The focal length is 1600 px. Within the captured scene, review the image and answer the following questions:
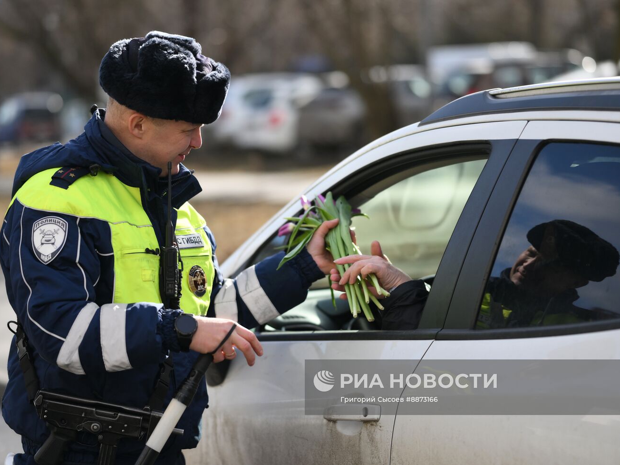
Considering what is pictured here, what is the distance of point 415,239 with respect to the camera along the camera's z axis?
1229 centimetres

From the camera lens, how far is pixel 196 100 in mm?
4444

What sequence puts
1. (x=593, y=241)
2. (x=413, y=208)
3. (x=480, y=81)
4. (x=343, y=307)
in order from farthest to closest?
1. (x=480, y=81)
2. (x=413, y=208)
3. (x=343, y=307)
4. (x=593, y=241)

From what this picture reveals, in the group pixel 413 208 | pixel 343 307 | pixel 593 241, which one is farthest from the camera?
pixel 413 208

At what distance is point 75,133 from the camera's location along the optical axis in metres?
55.5

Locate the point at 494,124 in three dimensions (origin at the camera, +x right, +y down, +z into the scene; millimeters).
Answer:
(498, -291, 4341)

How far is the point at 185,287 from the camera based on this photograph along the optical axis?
475 centimetres

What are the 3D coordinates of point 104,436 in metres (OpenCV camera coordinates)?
(-0.55, 0.55, 4.30)

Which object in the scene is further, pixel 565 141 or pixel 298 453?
pixel 298 453

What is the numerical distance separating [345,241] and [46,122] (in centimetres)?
5337

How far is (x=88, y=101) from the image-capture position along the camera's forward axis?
117ft

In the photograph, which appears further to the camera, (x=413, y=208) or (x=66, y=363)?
(x=413, y=208)

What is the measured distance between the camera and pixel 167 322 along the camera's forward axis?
4.07m

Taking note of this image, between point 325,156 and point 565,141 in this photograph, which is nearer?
point 565,141

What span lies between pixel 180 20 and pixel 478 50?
946 cm

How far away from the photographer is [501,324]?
4.06 m

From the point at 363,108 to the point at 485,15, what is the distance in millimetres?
35620

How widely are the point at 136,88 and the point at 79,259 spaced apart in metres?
0.50

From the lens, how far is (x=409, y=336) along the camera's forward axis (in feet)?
14.4

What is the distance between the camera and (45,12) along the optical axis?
36730 millimetres

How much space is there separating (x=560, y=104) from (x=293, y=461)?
142 cm

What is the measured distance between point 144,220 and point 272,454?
0.89m

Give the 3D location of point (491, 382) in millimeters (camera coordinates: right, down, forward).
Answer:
(442, 365, 3904)
